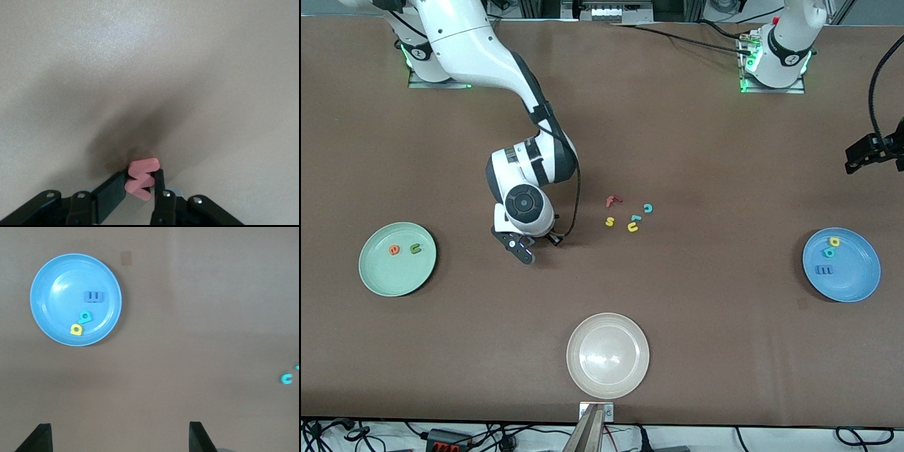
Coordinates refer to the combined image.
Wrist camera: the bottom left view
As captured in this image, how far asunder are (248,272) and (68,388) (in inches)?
19.32

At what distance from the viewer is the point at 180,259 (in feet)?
1.684

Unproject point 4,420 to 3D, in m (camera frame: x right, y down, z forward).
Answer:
(-0.358, 0.201, 0.550)

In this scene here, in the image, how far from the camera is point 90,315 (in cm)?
51.8

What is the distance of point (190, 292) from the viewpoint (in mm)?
525

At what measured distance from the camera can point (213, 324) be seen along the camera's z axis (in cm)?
53.9

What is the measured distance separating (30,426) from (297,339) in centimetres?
67.2

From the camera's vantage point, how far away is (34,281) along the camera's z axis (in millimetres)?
479

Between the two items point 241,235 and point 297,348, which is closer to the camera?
point 241,235

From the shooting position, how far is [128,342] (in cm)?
53.6

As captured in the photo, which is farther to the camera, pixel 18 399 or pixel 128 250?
pixel 18 399

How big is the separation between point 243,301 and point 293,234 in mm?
175

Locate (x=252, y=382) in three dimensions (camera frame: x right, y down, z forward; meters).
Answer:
(0.244, 0.102, 0.565)

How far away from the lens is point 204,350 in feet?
1.795

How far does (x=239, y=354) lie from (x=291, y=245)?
26.1cm

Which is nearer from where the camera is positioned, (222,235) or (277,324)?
(222,235)

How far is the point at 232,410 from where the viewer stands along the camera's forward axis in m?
0.574

